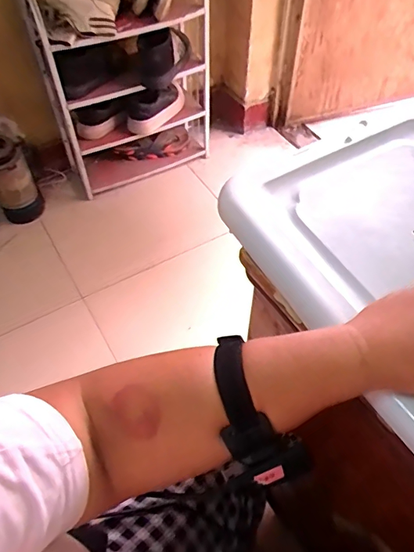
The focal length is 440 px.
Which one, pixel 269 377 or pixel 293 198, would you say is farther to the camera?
pixel 293 198

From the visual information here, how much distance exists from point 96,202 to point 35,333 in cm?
52.1

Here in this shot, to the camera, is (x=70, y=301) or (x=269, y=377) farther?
(x=70, y=301)

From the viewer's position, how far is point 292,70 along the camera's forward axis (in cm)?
166.4

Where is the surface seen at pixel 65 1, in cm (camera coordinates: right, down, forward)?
(-36.4, -70.3, 117.0)

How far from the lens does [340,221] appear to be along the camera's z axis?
0.457m

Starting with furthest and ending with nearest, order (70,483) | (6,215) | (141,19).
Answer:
1. (6,215)
2. (141,19)
3. (70,483)

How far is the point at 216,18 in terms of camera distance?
153.0cm

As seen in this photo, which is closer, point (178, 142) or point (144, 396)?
point (144, 396)

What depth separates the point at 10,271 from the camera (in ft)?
4.525

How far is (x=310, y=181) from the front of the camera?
0.484 metres

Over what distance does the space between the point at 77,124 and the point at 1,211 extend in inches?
14.86

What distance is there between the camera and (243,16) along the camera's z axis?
1593 millimetres

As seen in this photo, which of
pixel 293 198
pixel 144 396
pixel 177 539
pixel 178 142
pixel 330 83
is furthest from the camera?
pixel 330 83

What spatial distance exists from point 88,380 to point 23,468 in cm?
8.6

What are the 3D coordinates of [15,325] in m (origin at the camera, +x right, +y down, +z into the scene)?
(-0.561, 0.145, 1.282)

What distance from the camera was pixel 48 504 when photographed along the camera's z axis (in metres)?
0.266

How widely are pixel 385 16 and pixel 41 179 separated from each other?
1368 millimetres

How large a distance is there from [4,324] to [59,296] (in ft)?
0.569

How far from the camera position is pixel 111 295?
52.74 inches

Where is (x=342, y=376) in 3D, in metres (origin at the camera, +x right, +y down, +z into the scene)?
(0.094, 0.069, 0.300)

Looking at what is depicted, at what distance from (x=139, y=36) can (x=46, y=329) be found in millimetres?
874

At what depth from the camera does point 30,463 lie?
0.856 feet
